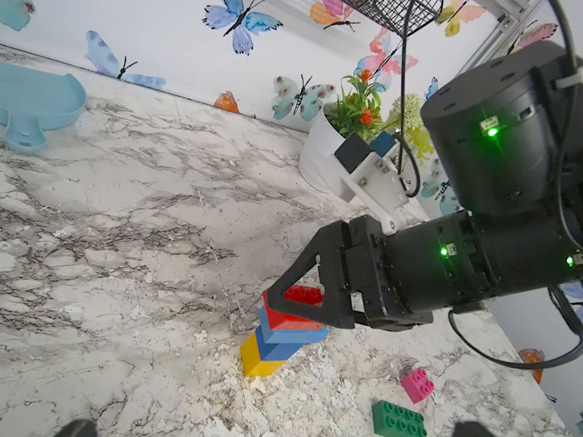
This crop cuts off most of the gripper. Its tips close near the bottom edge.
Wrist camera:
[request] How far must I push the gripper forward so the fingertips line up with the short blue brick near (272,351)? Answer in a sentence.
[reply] That'd be 19.1 cm.
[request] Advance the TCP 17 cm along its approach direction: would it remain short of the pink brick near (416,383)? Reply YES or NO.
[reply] YES
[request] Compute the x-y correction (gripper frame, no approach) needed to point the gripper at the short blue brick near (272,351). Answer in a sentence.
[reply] Move the gripper 0.2 cm right and 16.0 cm down.
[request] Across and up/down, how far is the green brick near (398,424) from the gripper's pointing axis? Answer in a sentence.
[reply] The alignment correction needed for the green brick near (398,424) in gripper coordinates is 14.9 cm right and 29.4 cm down.
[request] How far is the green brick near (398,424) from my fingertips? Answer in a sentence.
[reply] I estimate 39.7 cm.
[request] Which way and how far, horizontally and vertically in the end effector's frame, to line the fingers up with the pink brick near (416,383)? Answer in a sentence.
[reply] The in-plane displacement from the gripper axis to the pink brick near (416,383) amounts to 19.1 cm right and 29.7 cm down.
